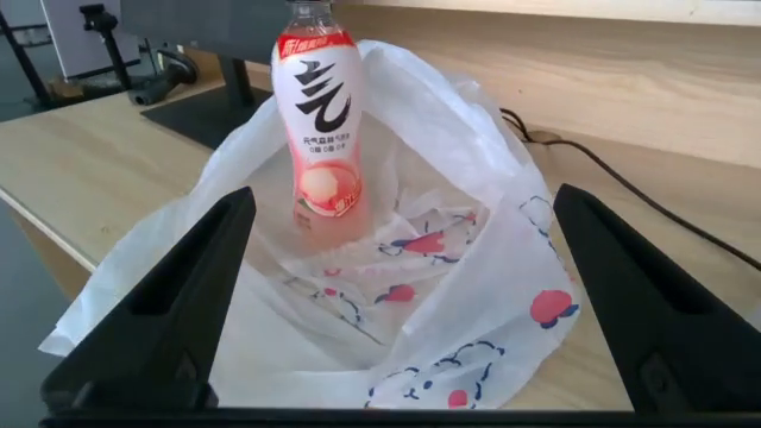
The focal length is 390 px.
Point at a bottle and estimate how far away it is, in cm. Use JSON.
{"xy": [318, 82], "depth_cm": 25.8}
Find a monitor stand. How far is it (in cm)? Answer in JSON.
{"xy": [202, 117], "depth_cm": 60.8}
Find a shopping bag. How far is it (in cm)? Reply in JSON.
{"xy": [416, 319], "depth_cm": 24.6}
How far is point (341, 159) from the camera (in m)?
0.301
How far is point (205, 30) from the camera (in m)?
0.537
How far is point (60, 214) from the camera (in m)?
0.409
